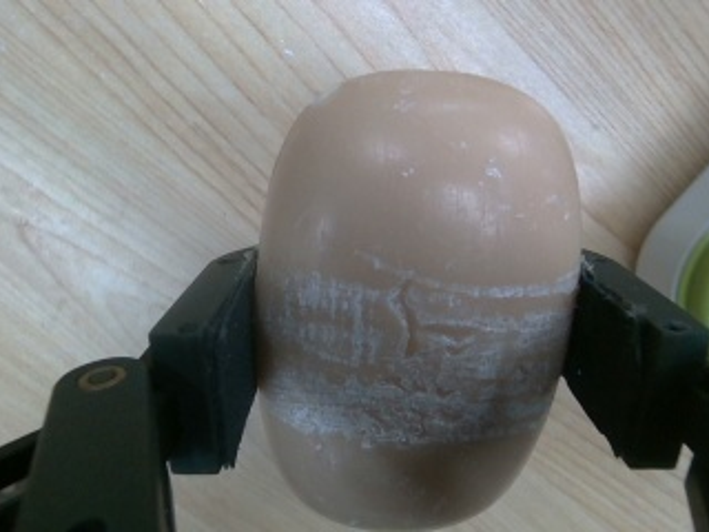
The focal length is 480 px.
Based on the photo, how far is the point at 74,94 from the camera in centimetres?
13.1

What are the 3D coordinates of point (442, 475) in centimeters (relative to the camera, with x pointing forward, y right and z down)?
(7.7, 1.4, 3.4)

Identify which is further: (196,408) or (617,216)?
(617,216)

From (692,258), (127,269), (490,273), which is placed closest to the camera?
(490,273)

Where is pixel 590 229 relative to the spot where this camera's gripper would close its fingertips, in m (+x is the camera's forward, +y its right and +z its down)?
(0.025, 0.054, -0.017)

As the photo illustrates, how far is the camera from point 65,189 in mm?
138

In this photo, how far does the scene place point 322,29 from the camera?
125 mm

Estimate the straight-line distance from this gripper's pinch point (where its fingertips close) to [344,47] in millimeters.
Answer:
67

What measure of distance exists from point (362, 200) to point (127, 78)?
0.10 m

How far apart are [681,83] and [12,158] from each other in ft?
0.61

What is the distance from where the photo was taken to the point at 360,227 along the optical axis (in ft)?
0.20

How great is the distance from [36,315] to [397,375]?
130 millimetres

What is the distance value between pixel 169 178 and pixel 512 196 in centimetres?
10.6

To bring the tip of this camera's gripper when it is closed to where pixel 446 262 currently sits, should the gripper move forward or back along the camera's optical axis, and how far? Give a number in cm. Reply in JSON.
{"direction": "back", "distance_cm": 5.2}

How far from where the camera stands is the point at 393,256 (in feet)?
0.20

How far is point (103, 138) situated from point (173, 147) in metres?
0.02

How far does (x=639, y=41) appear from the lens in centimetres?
12.4

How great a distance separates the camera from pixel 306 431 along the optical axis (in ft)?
0.25

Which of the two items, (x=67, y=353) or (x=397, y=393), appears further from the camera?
(x=67, y=353)

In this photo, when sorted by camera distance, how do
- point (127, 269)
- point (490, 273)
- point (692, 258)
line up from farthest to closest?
1. point (127, 269)
2. point (692, 258)
3. point (490, 273)

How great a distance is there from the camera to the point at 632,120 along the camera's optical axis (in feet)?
0.42

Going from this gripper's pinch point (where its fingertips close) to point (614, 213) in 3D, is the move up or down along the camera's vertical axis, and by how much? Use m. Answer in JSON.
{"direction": "up", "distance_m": 0.022}

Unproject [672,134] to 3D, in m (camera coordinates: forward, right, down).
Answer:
(0.129, 0.089, -0.037)

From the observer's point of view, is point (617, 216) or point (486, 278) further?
point (617, 216)

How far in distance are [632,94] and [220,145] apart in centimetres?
11.4

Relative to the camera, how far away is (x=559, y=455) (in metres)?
0.16

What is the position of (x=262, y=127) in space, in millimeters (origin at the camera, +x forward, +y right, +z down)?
(132, -25, -38)
